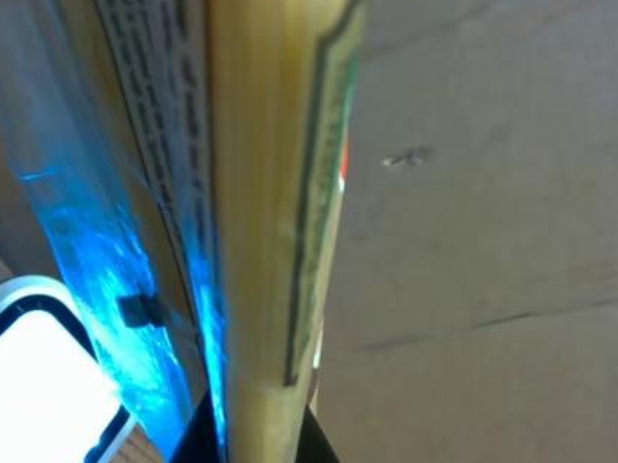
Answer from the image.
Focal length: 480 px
Quick one: depth of the point at (480, 169)? Answer in a sentence. Answer: The camera is separated from the point at (480, 169) by 204 millimeters.
How much distance lies between the point at (562, 325) and the point at (353, 334), point to point? Answer in a sentence. Answer: The actual distance between the point at (562, 325) and the point at (353, 334) is close to 99 millimeters.
Report the depth value at the point at (562, 325). Answer in a sentence. Answer: The z-distance from the camera to the point at (562, 325) is 237 millimeters.
Tell me how far it is between the point at (520, 77) and the point at (512, 269). Answer in a sentence. Answer: A string stretched from the point at (520, 77) to the point at (512, 269) would measure 86 millimeters.
Compare the depth of the point at (520, 77) and the point at (512, 269). Which is farther? Answer in a sentence. Answer: Of the pair the point at (520, 77) and the point at (512, 269), the one farther out is the point at (512, 269).
What's the range from the camera to the point at (353, 334)? Answer in a sentence. Answer: The estimated depth of the point at (353, 334) from the camera is 259 millimeters.
What is the range offset of the point at (346, 225) behind the point at (28, 310)? Answer in a sentence. Answer: The front-to-back separation from the point at (28, 310) back to the point at (346, 225) is 57 millimeters.
